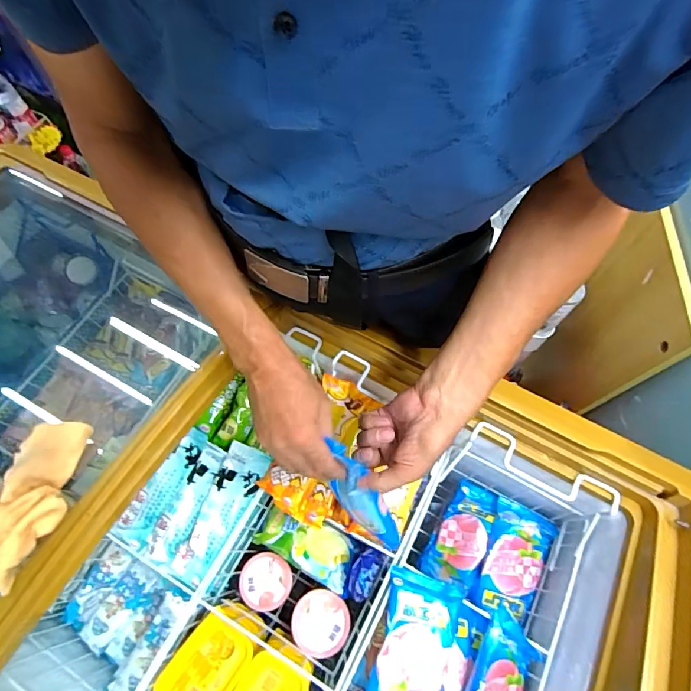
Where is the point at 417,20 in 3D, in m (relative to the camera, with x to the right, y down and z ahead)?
(0.031, -0.139, 0.182)

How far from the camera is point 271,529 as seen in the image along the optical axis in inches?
25.82

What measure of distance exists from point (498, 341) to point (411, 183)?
7.83 inches

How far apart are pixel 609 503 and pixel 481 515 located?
0.712 ft

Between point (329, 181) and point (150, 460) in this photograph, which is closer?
point (329, 181)

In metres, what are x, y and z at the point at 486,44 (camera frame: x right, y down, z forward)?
(0.060, -0.129, 0.182)

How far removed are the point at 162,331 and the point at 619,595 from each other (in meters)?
0.726

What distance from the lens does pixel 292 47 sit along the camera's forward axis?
0.201 m

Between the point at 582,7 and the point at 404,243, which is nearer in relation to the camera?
the point at 582,7

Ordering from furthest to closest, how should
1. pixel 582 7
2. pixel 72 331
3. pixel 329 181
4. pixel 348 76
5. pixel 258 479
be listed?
pixel 72 331, pixel 258 479, pixel 329 181, pixel 348 76, pixel 582 7

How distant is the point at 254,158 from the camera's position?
277 millimetres

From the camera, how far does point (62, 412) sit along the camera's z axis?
69.2 cm

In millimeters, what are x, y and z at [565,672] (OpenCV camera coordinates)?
(258, 384, 499)

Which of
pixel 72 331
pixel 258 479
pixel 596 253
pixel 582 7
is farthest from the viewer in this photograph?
pixel 72 331

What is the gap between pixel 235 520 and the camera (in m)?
0.596

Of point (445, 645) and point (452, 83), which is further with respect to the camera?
point (445, 645)

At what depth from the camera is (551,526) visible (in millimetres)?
663

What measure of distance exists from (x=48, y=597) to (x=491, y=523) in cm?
59.0

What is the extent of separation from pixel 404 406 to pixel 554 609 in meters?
0.425

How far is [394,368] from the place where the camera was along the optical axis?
1.933ft

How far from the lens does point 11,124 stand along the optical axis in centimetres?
118.1

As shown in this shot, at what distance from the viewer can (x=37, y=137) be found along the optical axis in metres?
1.227

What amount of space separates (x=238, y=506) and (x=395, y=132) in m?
0.537
